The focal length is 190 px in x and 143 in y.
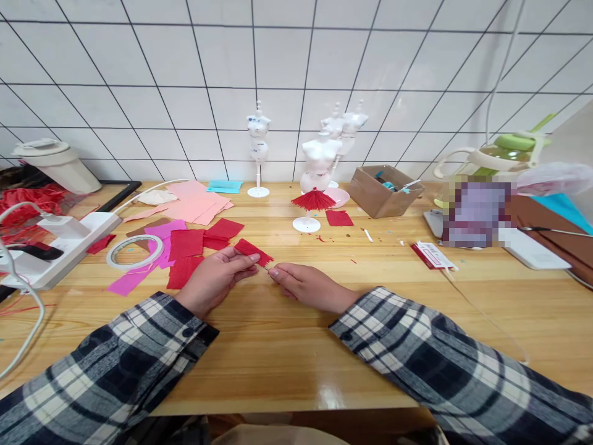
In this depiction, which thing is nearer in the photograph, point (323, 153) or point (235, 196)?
point (323, 153)

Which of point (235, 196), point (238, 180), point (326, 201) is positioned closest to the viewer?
point (326, 201)

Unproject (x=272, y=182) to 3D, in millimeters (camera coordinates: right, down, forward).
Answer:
(-80, -167, 610)

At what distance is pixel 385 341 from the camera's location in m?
0.218

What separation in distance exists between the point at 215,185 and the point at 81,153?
0.349 metres

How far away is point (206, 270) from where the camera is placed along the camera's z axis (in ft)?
0.808

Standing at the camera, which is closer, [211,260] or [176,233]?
[211,260]

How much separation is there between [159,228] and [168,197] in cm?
13.8

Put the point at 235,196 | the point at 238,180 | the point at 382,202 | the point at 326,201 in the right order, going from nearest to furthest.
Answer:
the point at 326,201
the point at 382,202
the point at 235,196
the point at 238,180

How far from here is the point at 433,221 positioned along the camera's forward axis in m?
0.491

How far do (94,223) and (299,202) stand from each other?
1.368 feet

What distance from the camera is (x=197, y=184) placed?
21.18 inches

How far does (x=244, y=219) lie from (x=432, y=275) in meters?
0.398

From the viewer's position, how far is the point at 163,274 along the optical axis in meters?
0.307

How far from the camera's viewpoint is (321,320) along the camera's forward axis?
281 mm

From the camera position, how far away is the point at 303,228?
1.430 ft

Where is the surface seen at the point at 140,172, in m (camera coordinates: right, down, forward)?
(-0.469, -0.198, 0.532)

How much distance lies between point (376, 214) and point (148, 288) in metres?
0.500

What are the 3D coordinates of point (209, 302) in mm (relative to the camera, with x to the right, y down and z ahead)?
(-113, 136, 236)

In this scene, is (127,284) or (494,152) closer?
(127,284)

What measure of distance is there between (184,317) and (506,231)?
0.573 metres

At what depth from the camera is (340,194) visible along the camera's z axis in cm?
51.8

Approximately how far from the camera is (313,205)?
0.360m
